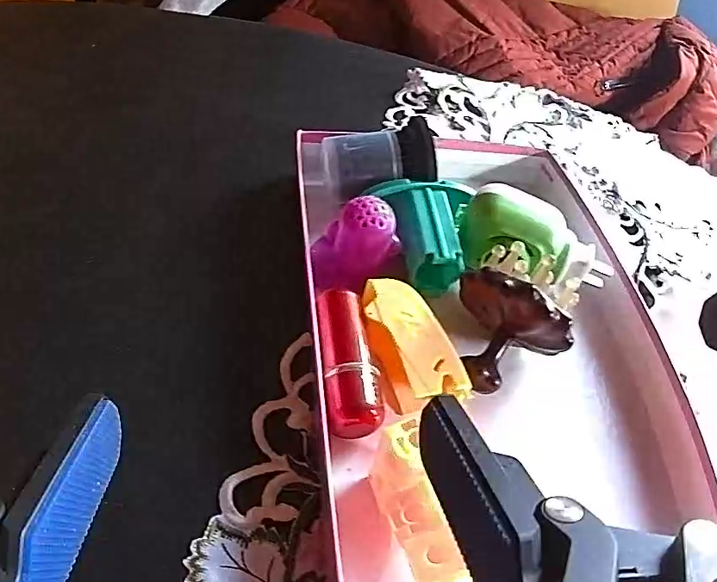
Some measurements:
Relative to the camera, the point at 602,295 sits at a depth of 12.0 in.
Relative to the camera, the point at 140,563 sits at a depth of 6.9 in.
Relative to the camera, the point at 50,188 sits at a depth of 11.9 in.
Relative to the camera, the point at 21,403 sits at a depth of 8.1 in.
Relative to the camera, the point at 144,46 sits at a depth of 17.8 in.
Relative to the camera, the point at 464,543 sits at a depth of 3.5 in.
